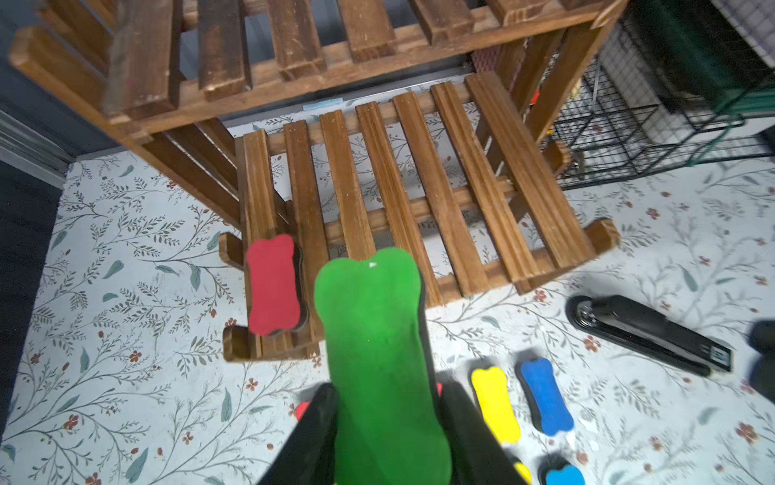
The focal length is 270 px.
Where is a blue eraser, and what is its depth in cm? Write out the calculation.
Position in the image: (553, 418)
Opposite edges: (529, 403), (559, 391)
Apparent size = √((559 − 529)² + (403 − 391)²) = 32 px
Real size ≈ 3.5 cm
Distance = focal length × real size / apparent size = 270 × 3.5 / 32 = 29.5 cm
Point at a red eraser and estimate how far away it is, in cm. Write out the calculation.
Position in the image: (278, 310)
Opposite edges: (269, 239), (278, 331)
Apparent size = √((278 − 269)² + (331 − 239)²) = 92 px
Real size ≈ 6.7 cm
Distance = focal length × real size / apparent size = 270 × 6.7 / 92 = 19.7 cm
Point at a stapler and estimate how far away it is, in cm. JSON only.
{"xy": [614, 319], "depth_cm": 28.8}
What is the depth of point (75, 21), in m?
0.13
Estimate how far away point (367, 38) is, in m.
0.14
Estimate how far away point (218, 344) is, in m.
0.36
